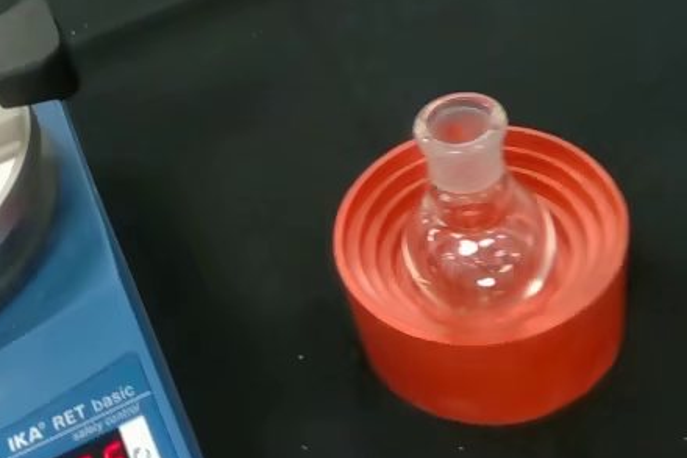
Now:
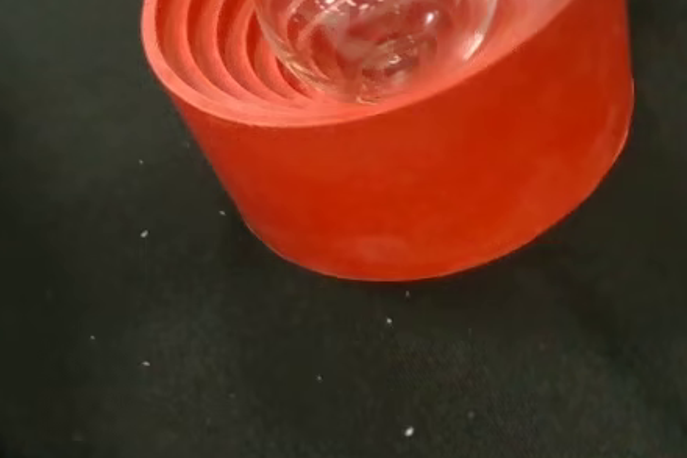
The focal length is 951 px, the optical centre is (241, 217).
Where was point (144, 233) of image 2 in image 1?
[301, 356]
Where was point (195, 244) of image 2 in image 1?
[337, 373]
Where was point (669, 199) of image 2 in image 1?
[635, 401]
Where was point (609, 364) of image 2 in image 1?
out of view
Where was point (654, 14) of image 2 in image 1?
[643, 274]
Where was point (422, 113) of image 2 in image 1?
[506, 347]
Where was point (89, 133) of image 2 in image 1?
[262, 276]
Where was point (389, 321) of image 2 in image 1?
[461, 448]
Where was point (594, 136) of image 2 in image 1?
[597, 359]
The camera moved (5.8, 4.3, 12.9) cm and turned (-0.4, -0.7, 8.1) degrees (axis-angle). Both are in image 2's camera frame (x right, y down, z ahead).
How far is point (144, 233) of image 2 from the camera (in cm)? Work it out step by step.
Same point in image 1: (301, 356)
Lens distortion: small
Without the rotation = (301, 356) rotated by (0.4, 0.7, -8.1) degrees = (331, 339)
Parallax in x = 331 - 144 = 187 px
Pixels from centre = 331 - 241 = 90 px
Depth = (focal length · move right - pixels from centre · move ahead) / parallax = (951 · 5.8 - 90 · 12.9) / 187 = (5515.8 - 1161) / 187 = 4354.8 / 187 = 23.3 cm
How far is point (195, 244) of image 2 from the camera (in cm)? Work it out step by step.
Same point in image 1: (337, 373)
Lens distortion: small
Without the rotation = (337, 373) rotated by (0.4, 0.7, -8.1) degrees = (369, 351)
Parallax in x = 369 - 195 = 174 px
Pixels from centre = 369 - 241 = 128 px
Depth = (focal length · move right - pixels from centre · move ahead) / parallax = (951 · 5.8 - 128 · 12.9) / 174 = (5515.8 - 1651.2) / 174 = 3864.6 / 174 = 22.2 cm
